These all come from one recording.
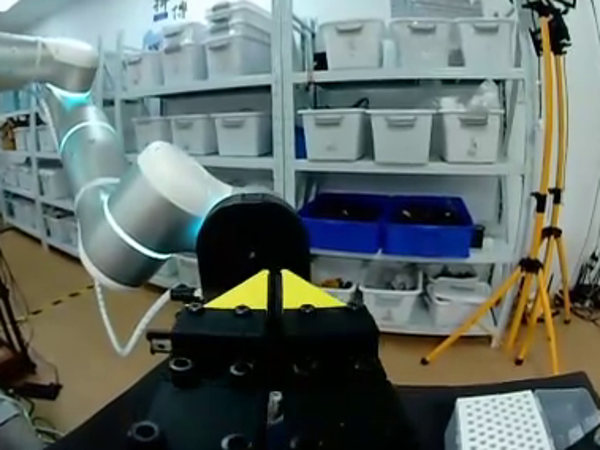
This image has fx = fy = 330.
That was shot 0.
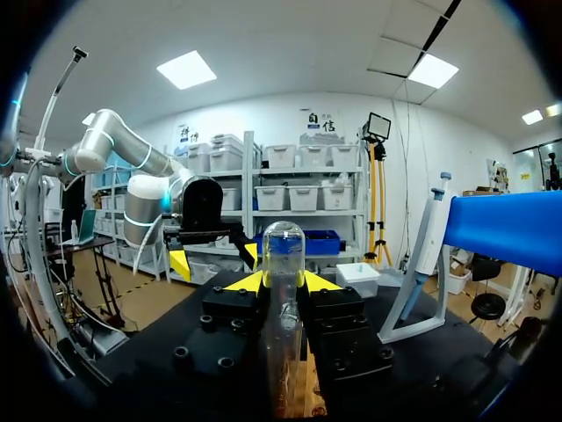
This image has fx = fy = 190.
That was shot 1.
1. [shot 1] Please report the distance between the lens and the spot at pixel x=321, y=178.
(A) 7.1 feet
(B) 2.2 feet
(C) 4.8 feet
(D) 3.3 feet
(A) 7.1 feet
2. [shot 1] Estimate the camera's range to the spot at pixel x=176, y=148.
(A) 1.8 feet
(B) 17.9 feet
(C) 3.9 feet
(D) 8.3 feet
(D) 8.3 feet
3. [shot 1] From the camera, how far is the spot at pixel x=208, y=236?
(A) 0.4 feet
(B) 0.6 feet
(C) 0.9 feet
(C) 0.9 feet
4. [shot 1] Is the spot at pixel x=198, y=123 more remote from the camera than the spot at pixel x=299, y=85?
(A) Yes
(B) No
(A) Yes
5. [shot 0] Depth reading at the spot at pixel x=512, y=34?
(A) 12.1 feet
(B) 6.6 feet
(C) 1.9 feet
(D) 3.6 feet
(D) 3.6 feet
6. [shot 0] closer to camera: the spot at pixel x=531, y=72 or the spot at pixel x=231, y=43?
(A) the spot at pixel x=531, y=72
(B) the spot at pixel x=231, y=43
(A) the spot at pixel x=531, y=72
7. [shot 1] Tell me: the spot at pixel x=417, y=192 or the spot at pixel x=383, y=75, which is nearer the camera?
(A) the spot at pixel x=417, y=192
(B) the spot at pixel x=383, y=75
(B) the spot at pixel x=383, y=75
